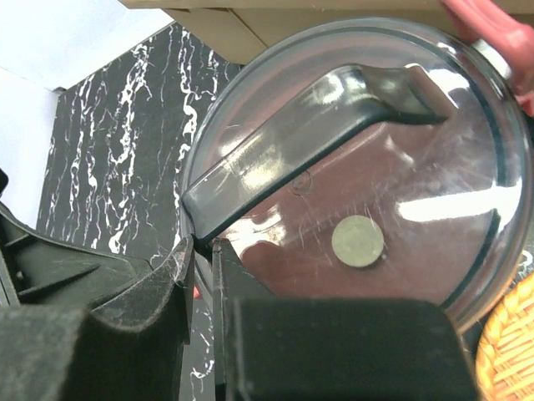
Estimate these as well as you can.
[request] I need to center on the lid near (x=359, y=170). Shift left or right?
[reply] right
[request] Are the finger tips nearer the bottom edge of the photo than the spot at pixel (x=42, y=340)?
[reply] no
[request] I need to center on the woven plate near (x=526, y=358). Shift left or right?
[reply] right
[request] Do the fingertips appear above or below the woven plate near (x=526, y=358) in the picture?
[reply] above
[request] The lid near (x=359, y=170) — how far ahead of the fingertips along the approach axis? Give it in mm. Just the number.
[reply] 16
